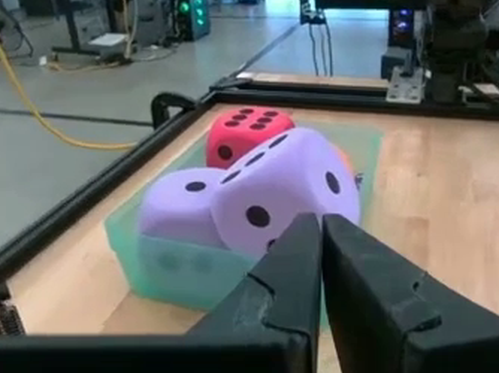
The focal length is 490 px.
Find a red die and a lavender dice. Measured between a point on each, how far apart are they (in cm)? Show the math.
Red die: at (247, 132), depth ≈ 49.1 cm
Lavender dice: at (269, 191), depth ≈ 31.6 cm
Difference across the image ≈ 5.0 cm
Depth difference = 49.1 - 31.6 = 17.5 cm
Total distance = sqrt(difference across the image^2 + depth difference^2) = sqrt(5.0^2 + 17.5^2) = 18.2 cm
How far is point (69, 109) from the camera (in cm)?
314.7
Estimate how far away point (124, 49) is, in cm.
420.4
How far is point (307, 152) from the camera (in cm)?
33.5
